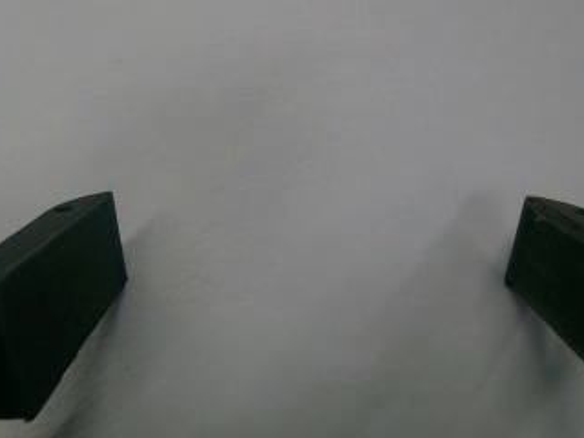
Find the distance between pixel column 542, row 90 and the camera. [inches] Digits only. 4.9
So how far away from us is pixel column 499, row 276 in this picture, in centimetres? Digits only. 10.0
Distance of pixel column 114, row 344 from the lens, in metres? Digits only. 0.090
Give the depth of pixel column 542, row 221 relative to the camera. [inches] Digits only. 3.0
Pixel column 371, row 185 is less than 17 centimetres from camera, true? Yes
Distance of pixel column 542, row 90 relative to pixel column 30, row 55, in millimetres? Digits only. 163
